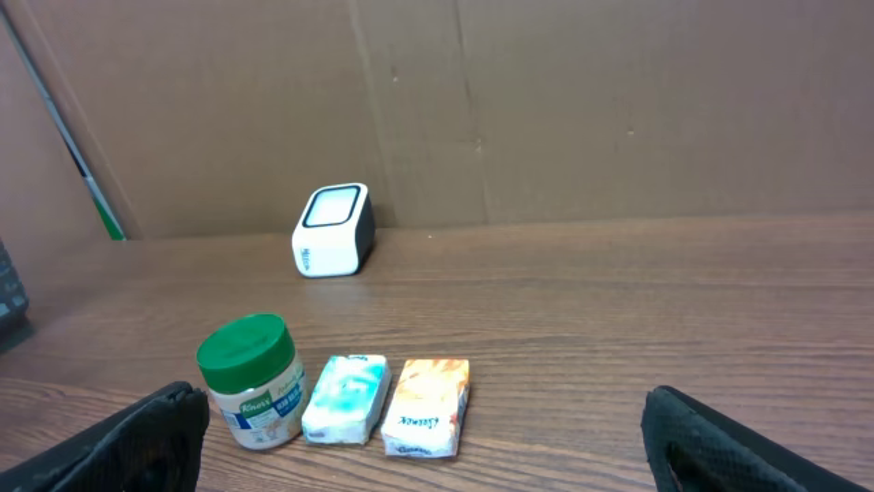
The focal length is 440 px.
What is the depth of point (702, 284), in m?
0.43
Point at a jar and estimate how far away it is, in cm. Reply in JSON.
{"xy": [250, 364], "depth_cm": 30.6}
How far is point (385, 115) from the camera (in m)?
0.63
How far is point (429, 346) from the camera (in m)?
0.42
